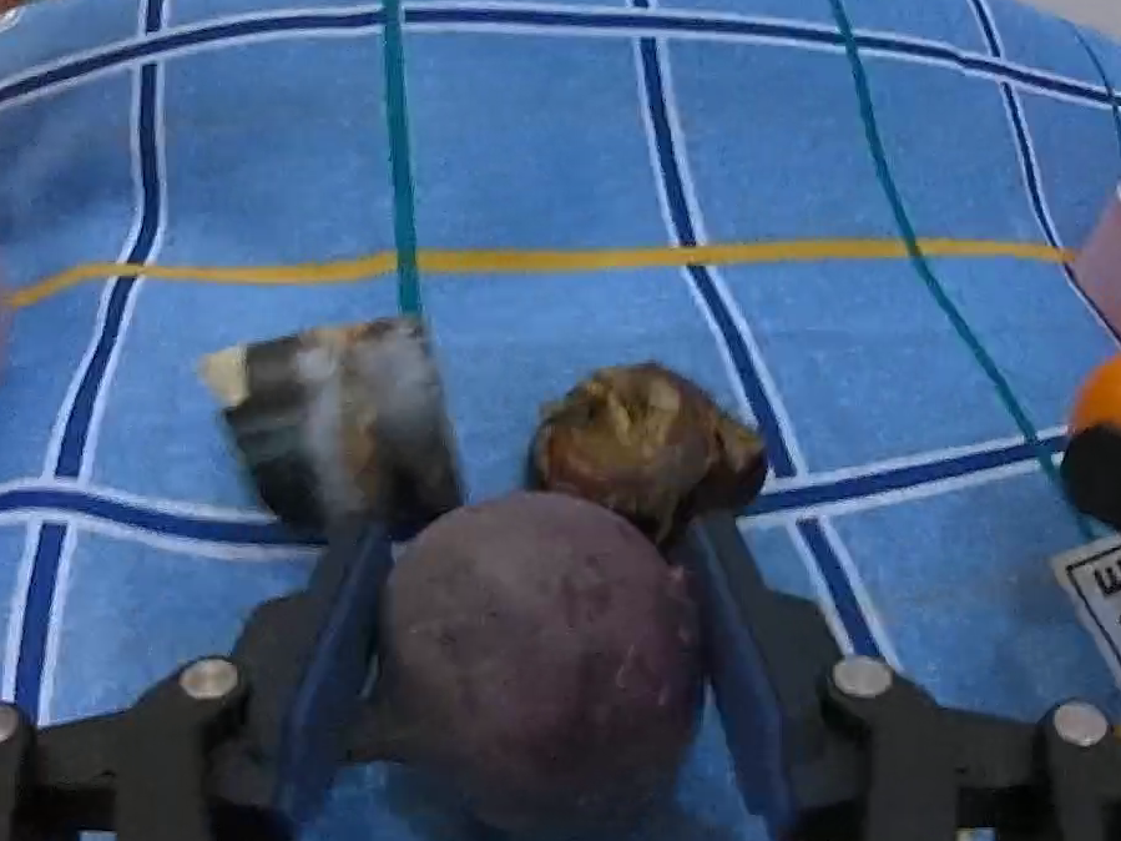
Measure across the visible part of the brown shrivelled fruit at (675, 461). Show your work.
True size ≈ 4.3 cm
Endpoints: (549, 404), (755, 497)
Apparent size = √((755 - 549)² + (497 - 404)²) = 226 px
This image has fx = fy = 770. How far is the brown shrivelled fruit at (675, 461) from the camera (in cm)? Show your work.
Depth = focal length × true size / apparent size = 770 × 4.3 / 226 = 14.7 cm
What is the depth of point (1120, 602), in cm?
13.8
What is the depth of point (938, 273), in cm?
21.9
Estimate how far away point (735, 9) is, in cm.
23.5
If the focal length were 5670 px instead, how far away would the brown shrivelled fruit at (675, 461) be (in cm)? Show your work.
Depth = focal length × true size / apparent size = 5670 × 4.3 / 226 = 107.9 cm
